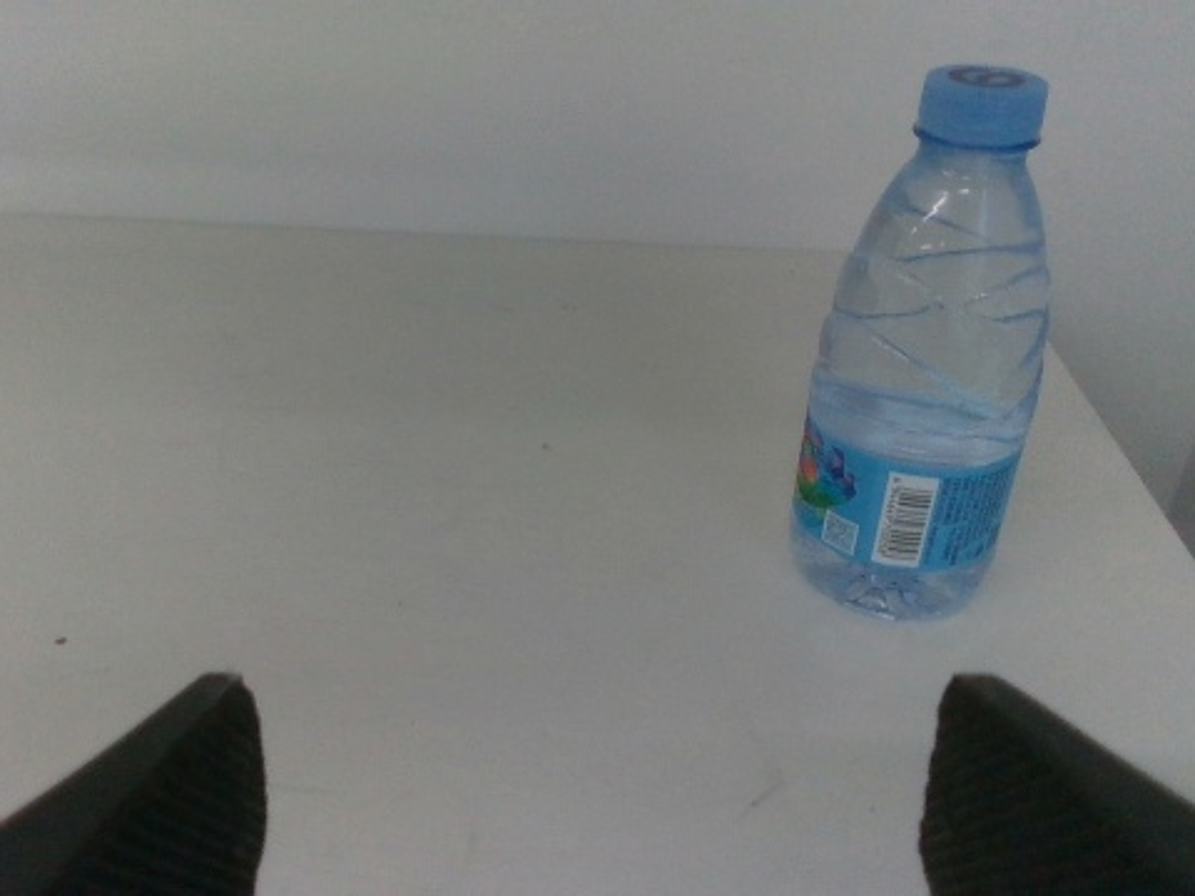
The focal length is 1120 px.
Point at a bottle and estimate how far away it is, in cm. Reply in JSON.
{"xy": [932, 334], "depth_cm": 31.6}
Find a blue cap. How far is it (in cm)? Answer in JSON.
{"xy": [982, 103], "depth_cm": 28.9}
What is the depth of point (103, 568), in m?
0.378
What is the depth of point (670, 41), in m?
0.576
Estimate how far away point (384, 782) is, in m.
0.305
